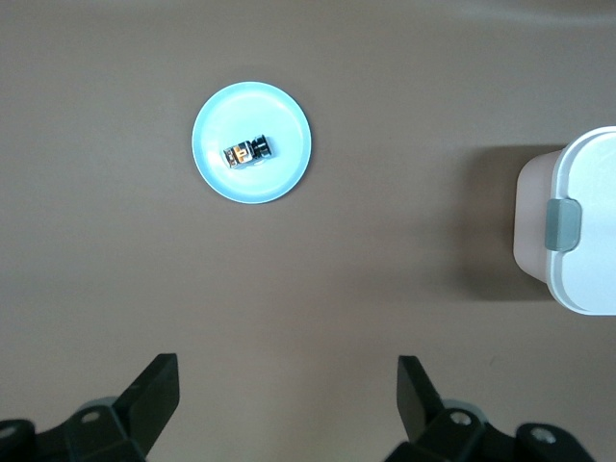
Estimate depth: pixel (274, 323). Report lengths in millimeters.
About 636 millimeters.
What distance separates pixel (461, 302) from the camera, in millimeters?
Looks like 631 millimeters.
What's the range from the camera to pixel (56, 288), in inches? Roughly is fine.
Maybe 25 inches.
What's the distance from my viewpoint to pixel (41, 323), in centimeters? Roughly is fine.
Roughly 64 centimeters.
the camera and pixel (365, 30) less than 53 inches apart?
yep
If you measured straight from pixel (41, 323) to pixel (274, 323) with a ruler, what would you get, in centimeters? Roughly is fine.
Around 40 centimeters.
